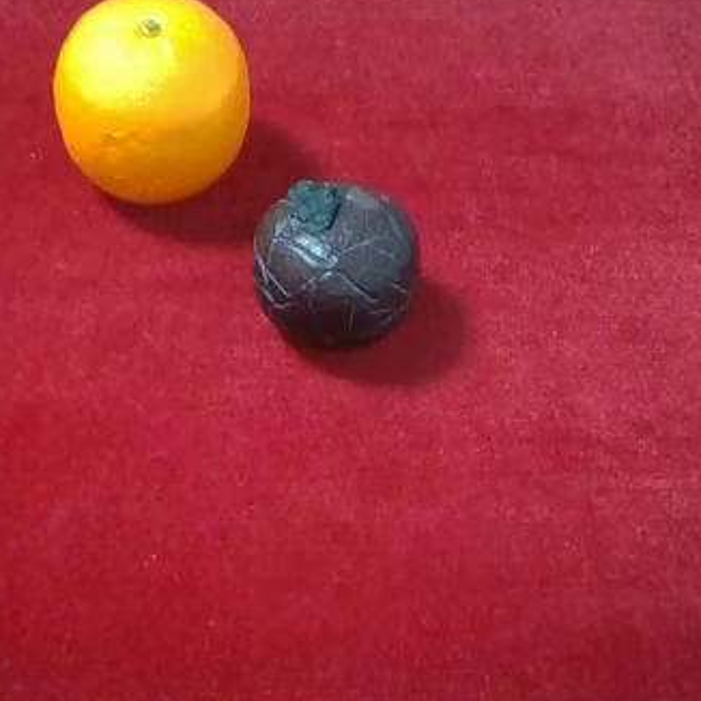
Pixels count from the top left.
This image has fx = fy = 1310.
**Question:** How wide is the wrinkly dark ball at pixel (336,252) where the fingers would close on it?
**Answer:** That'd be about 5.5 centimetres.

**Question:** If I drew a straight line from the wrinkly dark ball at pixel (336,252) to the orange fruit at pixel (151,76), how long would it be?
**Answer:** It comes to 9.3 centimetres.

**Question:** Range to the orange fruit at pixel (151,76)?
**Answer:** Close to 46.1 centimetres.

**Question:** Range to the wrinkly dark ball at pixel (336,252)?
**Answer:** The depth is 43.5 centimetres.

